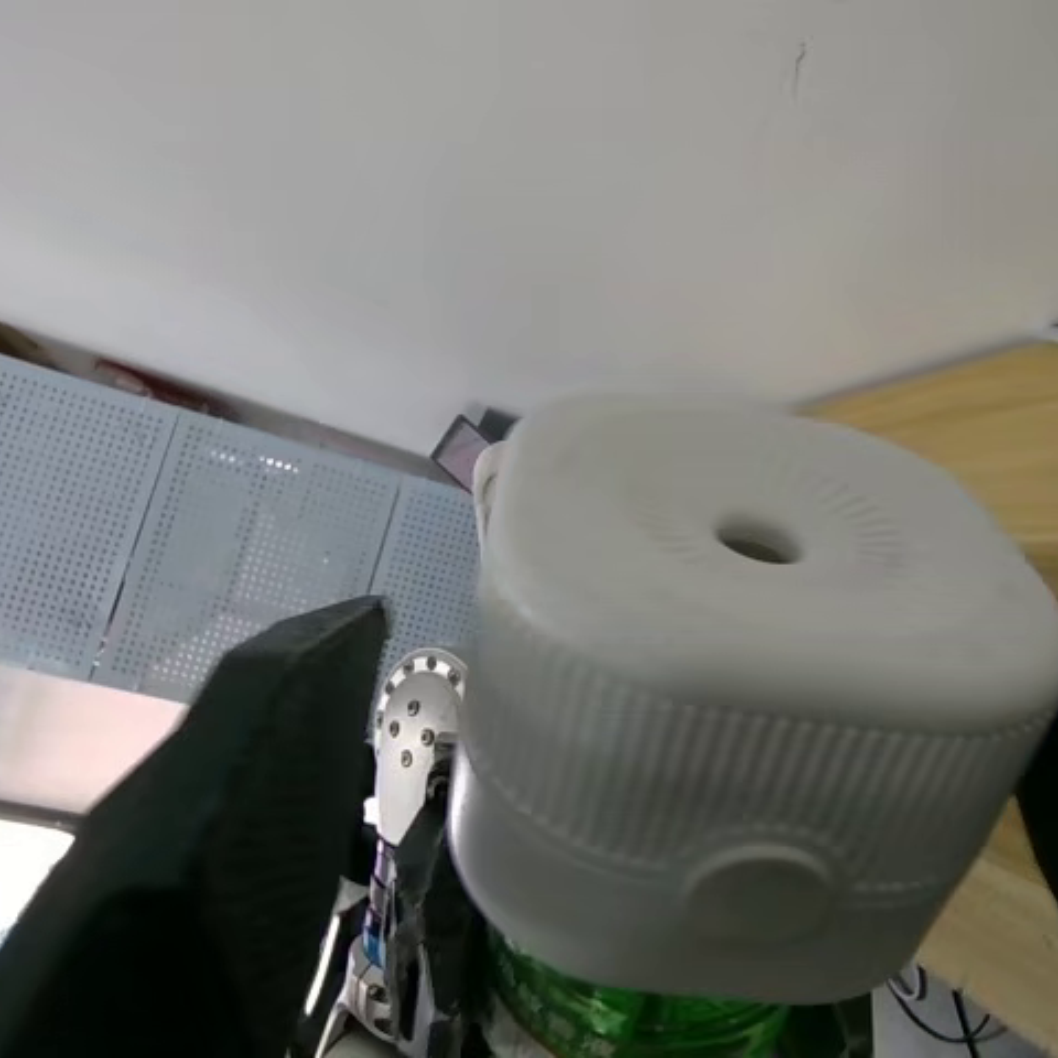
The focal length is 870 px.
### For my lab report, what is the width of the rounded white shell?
around 5 cm

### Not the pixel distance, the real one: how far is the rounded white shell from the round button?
around 2 cm

